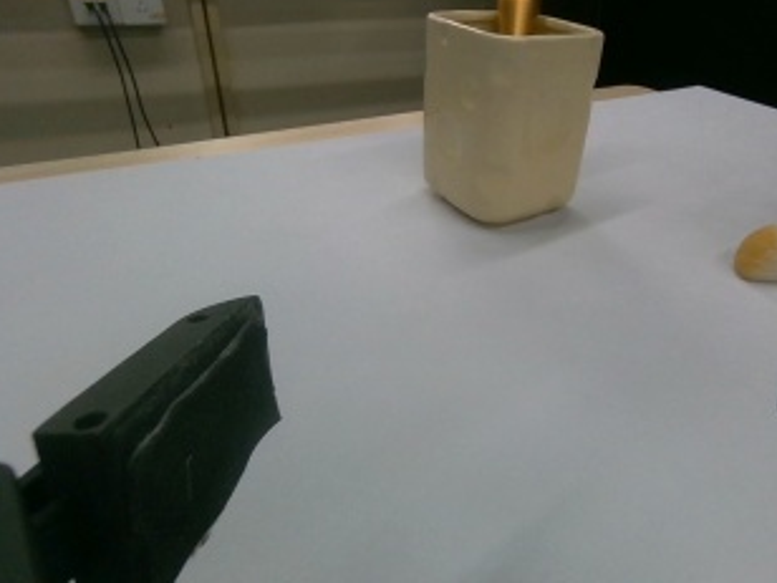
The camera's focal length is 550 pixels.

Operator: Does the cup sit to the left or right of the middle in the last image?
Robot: Right
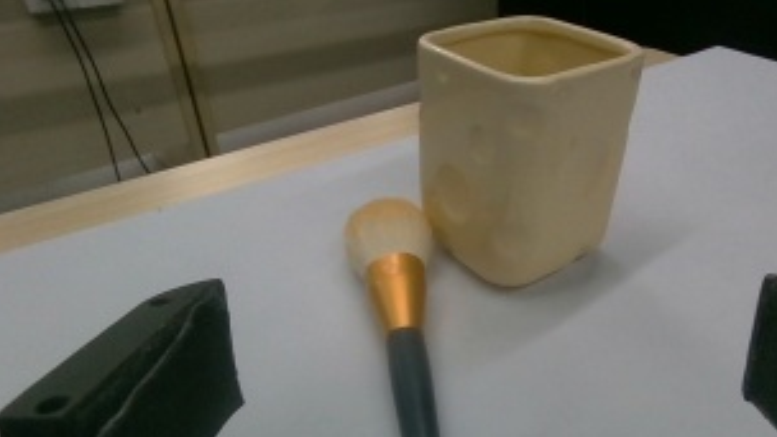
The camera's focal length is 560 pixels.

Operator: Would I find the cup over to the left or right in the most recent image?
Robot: Right
